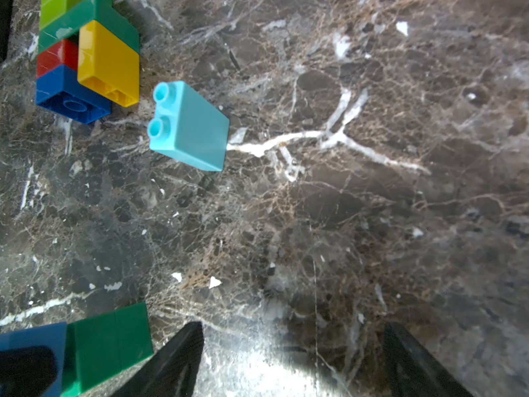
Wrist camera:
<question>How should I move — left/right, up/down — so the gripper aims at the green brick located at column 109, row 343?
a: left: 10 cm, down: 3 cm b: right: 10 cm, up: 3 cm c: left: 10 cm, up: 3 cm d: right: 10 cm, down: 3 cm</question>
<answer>a</answer>
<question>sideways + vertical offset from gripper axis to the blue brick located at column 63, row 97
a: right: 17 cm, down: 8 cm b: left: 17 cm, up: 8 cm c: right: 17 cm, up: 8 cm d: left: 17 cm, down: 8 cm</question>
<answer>b</answer>
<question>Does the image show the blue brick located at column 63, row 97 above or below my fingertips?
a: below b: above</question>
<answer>b</answer>
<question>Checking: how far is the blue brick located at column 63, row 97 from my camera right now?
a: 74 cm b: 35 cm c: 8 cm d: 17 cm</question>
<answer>d</answer>
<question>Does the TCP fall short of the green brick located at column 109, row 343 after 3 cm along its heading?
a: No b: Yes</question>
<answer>a</answer>
